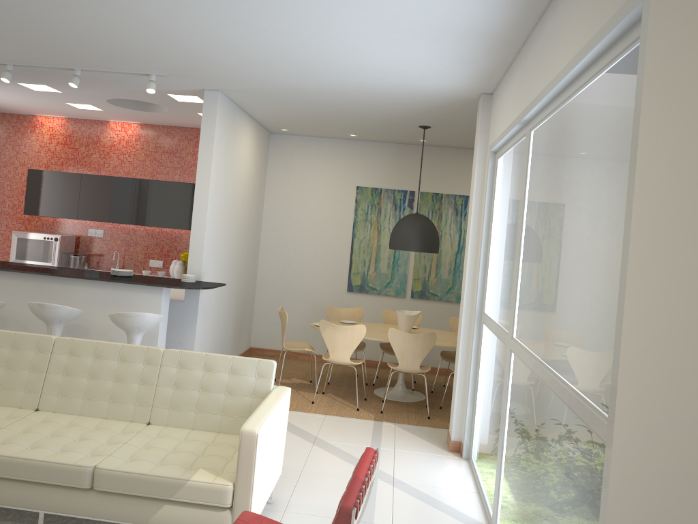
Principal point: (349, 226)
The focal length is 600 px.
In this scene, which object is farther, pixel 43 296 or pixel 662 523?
pixel 43 296

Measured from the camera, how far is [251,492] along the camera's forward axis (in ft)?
10.5

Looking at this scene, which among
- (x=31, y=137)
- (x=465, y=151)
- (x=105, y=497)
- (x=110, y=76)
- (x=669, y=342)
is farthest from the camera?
(x=31, y=137)

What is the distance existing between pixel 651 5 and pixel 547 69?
1.39 meters

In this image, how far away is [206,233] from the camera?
6.26 meters

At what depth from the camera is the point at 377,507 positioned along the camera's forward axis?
13.4 ft

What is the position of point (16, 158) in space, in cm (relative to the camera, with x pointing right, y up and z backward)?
(-498, 101, -904)

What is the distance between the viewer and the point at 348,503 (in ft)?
7.45

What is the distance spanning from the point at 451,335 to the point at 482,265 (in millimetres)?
2389

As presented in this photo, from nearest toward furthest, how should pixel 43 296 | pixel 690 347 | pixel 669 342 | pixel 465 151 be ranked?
pixel 690 347
pixel 669 342
pixel 43 296
pixel 465 151

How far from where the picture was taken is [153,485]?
10.6ft

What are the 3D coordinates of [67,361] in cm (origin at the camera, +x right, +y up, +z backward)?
(-194, -93, -416)

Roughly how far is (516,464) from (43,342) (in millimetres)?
3218

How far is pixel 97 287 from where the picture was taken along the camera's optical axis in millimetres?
5659

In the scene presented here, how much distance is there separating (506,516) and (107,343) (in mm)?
2820

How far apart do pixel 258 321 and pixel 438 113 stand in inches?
161

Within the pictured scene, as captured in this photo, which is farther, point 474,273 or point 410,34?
point 474,273

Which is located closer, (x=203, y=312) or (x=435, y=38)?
(x=435, y=38)

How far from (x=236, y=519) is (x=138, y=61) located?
403 centimetres

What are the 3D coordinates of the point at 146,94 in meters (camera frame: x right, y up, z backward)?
(-2.29, 1.49, -6.82)

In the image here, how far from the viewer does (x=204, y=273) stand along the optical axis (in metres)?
6.32

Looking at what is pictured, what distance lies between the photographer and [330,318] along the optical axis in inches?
306

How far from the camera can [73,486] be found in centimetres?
328
